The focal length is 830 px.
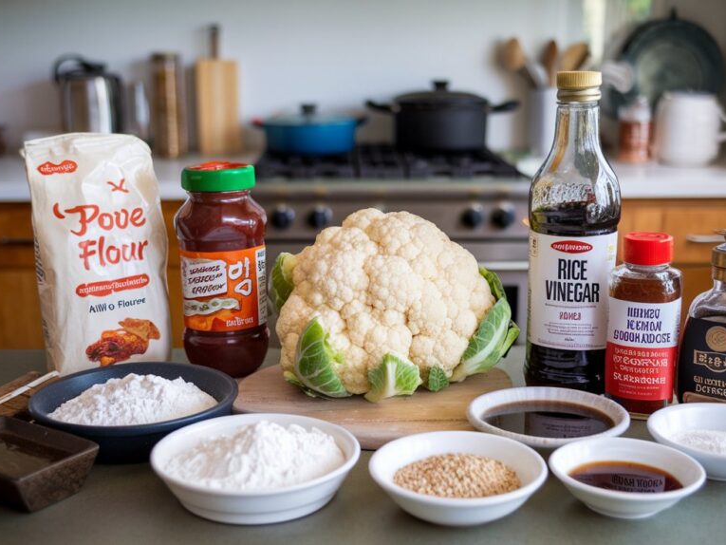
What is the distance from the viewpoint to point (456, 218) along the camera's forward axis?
2210 mm

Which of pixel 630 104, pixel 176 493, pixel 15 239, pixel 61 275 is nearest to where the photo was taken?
pixel 176 493

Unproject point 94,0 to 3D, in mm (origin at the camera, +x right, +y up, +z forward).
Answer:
(-891, 902, 2768)

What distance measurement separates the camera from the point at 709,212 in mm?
2286

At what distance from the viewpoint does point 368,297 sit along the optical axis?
1.03 meters

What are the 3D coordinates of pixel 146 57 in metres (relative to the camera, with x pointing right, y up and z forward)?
(-0.73, 0.73, 2.82)

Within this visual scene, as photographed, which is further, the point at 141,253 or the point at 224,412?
the point at 141,253

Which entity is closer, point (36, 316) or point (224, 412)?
point (224, 412)

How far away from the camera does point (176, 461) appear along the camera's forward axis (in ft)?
2.60

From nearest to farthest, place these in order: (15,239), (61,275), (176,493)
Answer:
(176,493) < (61,275) < (15,239)

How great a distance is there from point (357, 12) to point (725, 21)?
1.25m

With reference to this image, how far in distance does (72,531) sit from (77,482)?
0.07 metres

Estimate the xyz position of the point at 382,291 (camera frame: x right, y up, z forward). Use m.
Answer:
(0.02, -0.02, 1.02)

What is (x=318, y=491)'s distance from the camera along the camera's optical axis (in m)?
0.75

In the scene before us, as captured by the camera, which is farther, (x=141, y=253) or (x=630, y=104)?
(x=630, y=104)

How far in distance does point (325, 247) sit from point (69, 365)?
1.21 feet

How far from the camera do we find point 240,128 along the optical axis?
288 cm

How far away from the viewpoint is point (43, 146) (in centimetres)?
107

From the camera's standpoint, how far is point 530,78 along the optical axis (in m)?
2.79

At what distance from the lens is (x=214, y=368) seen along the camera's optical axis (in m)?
1.04

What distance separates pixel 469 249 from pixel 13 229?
1244 millimetres

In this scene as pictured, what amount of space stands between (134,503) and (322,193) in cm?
148

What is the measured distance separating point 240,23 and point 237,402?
207 centimetres
